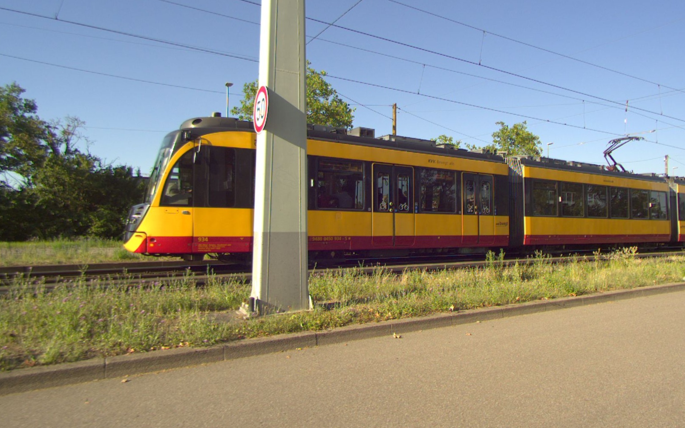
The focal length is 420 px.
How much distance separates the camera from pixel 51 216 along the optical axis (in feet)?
101

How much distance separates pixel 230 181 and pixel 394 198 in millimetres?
4812

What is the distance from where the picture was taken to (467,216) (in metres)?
13.9

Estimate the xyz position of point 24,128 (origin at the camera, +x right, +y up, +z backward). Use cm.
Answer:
(-2126, 550, -2887)

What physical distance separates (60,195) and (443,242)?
2974cm

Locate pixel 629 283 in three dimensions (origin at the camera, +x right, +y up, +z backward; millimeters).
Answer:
(5690, -1316, -8105)

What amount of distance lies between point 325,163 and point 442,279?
5402mm

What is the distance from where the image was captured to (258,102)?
5261 millimetres

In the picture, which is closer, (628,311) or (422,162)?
(628,311)

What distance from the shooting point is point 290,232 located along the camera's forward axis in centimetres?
551

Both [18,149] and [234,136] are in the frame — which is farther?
[18,149]

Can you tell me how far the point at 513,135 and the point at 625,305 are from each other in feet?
128

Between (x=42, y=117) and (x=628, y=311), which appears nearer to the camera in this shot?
(x=628, y=311)

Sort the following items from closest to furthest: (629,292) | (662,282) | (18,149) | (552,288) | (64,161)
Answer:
(552,288) → (629,292) → (662,282) → (64,161) → (18,149)

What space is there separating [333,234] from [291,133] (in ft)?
20.1

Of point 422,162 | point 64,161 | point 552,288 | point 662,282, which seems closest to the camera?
point 552,288

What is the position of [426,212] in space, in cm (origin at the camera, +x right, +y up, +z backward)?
(263, 5, -1304)

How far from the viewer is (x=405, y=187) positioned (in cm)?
1261

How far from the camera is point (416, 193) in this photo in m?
13.2

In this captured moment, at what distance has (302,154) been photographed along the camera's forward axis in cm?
567

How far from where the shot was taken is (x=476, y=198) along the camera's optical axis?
573 inches

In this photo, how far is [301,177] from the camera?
5.56m

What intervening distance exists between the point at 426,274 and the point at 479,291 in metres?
1.58
